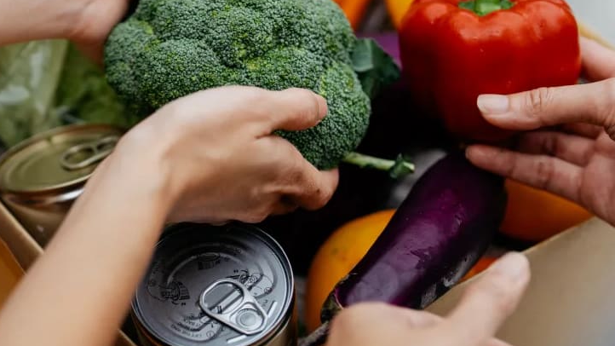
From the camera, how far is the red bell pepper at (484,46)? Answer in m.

0.659

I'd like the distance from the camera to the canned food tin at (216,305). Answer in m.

0.605

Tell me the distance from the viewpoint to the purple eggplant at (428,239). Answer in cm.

63.3

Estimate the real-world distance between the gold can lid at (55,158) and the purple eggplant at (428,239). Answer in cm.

18.4

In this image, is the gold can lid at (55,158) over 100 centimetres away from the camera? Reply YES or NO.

NO

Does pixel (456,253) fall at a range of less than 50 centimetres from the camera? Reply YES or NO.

NO

